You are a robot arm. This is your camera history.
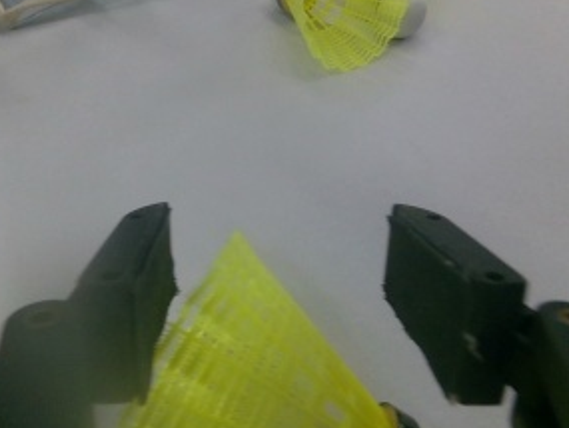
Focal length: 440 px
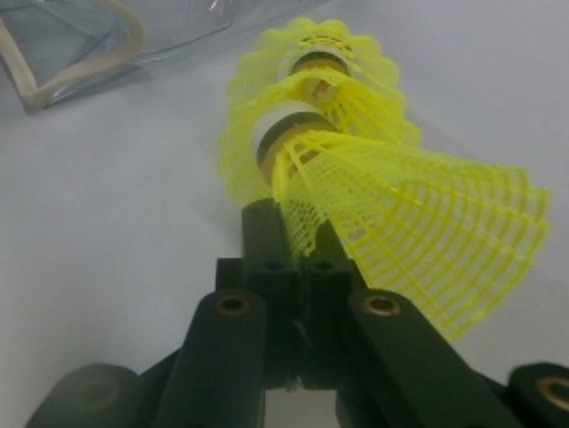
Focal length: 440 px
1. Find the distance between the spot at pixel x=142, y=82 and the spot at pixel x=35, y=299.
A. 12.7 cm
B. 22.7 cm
A.
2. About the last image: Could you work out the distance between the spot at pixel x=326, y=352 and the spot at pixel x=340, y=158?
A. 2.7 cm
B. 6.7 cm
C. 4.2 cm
C.
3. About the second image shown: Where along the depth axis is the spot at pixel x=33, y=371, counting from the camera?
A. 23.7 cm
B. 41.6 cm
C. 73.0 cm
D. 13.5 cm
D.
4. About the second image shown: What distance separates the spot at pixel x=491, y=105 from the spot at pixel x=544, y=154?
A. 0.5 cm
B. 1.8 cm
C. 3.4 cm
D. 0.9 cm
C.
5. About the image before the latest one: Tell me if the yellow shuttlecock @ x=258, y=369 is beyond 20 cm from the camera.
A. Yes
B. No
B.
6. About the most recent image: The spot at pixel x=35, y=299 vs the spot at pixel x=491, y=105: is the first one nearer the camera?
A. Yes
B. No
A.
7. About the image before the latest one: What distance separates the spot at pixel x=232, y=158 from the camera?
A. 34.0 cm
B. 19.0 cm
B.
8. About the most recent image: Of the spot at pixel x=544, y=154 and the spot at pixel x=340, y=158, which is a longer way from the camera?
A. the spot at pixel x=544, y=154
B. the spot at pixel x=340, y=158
A.
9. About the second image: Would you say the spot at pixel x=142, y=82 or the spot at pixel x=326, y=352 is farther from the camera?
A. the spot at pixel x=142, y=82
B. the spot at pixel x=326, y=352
A.
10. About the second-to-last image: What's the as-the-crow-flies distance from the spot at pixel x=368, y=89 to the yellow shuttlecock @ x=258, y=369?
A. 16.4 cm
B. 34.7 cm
A.
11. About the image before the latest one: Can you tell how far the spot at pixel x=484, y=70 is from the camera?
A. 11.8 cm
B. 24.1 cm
B.
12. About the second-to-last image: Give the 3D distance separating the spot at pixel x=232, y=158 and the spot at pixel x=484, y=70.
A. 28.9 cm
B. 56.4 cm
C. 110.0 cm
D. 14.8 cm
D.
